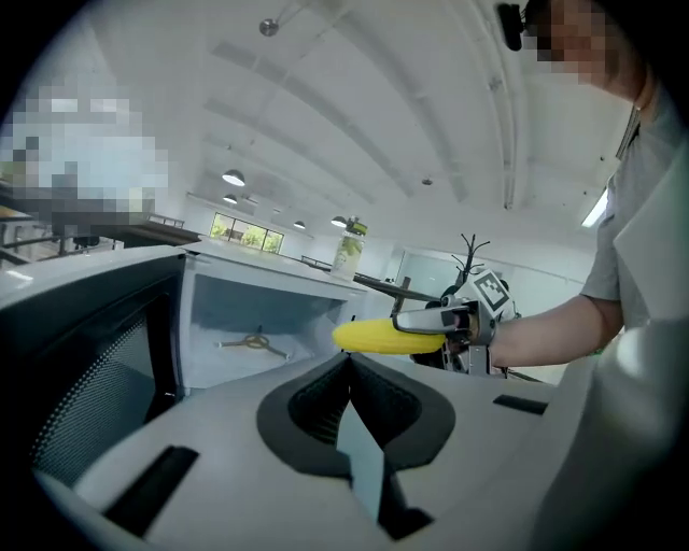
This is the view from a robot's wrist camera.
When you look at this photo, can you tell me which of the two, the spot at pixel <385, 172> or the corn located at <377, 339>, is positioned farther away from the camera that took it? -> The spot at pixel <385, 172> is the farther one.
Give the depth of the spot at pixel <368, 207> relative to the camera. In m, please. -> Maybe 5.363 metres.
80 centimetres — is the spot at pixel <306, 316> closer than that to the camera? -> yes
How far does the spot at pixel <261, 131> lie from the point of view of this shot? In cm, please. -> The depth is 264.5 centimetres.
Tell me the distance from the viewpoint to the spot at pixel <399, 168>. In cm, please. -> 338.1 centimetres, roughly.
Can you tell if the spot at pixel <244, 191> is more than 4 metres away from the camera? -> yes
